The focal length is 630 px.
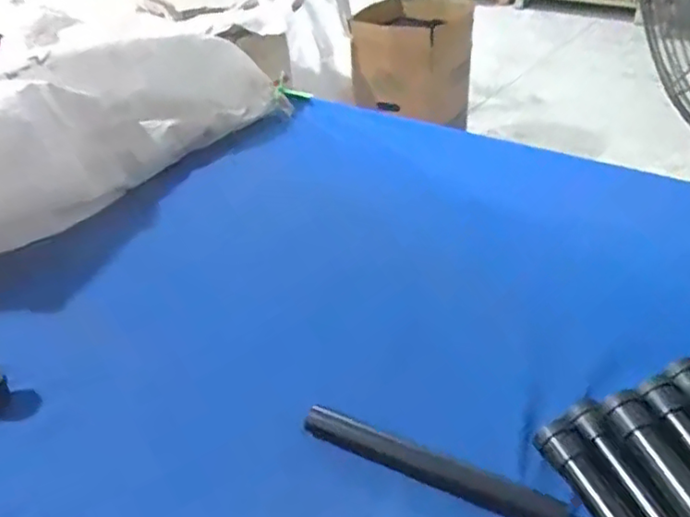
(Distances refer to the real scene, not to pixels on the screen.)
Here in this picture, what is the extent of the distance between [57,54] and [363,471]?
729 mm

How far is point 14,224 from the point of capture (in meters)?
0.816

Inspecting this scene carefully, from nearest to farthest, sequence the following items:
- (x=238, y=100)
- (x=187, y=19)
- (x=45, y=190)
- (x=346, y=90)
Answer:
(x=45, y=190) → (x=238, y=100) → (x=187, y=19) → (x=346, y=90)

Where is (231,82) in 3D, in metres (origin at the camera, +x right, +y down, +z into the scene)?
(-0.211, -0.327, 1.171)

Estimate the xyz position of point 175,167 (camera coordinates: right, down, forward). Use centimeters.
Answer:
(-27.6, -14.8, 103.0)

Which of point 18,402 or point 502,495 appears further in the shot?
point 18,402

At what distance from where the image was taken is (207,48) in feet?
3.454

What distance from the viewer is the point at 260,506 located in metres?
0.523

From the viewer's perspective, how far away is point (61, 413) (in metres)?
0.591

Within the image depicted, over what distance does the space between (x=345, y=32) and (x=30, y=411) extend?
98.76 inches

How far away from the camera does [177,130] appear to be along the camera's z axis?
1.010 meters

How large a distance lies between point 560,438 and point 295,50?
235.8cm

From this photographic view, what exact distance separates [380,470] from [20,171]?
1.813 ft

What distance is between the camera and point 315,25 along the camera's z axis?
2668 millimetres

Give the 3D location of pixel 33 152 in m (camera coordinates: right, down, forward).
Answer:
(-0.370, -0.126, 0.759)

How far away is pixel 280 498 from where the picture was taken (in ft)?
1.719

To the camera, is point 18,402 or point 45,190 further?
point 45,190

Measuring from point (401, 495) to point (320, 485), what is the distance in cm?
7.1

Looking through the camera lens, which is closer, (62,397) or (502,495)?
(502,495)

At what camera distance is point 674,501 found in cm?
45.2

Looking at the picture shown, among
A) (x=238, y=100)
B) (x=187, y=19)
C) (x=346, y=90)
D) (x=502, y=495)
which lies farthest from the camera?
(x=346, y=90)

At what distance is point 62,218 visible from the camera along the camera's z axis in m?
0.842

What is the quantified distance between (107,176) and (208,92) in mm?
355
